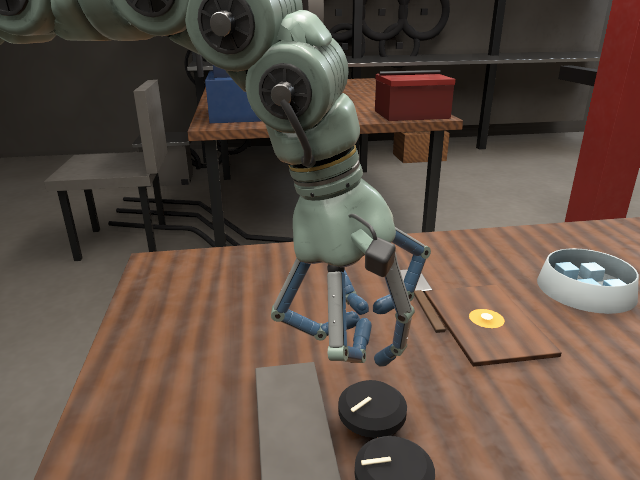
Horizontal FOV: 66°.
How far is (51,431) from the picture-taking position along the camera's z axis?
176.2 centimetres

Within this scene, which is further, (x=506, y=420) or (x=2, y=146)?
(x=2, y=146)

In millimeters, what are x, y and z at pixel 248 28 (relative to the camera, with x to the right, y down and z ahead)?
(-49, -145, 337)

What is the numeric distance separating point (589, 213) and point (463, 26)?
302.1 cm

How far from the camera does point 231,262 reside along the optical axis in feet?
3.599

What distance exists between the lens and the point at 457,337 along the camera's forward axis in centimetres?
82.3

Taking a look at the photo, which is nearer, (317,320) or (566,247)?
(317,320)

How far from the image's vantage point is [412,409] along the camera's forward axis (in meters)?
0.688

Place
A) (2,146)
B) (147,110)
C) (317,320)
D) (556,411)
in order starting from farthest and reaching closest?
(2,146) > (147,110) > (317,320) > (556,411)

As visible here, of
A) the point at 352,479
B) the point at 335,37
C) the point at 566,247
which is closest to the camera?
the point at 352,479

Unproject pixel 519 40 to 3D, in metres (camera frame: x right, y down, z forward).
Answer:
(2.100, -2.100, 5.187)

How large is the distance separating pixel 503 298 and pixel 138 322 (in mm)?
677

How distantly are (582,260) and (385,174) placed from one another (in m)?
3.531

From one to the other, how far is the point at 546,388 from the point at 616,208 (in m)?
2.499

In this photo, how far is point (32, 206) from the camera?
3.828 m

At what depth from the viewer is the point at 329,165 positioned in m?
0.391

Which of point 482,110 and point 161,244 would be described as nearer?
point 161,244

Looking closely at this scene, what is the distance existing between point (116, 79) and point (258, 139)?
1.549 meters

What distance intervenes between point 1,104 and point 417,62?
409.9 cm

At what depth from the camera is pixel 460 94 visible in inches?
209.86

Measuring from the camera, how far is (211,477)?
1.934 ft

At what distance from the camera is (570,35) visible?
5.249 m

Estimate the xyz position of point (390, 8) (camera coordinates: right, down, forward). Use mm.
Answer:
(696, -2284, 4862)
